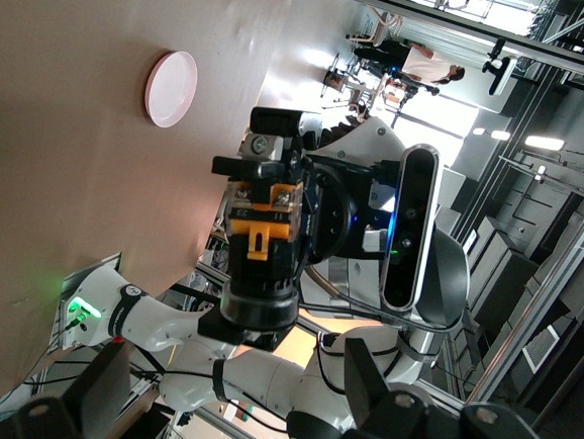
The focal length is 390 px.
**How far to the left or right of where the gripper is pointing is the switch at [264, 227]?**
Right: 10 mm

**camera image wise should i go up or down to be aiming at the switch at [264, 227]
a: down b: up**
b

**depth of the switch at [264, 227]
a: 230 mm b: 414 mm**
a

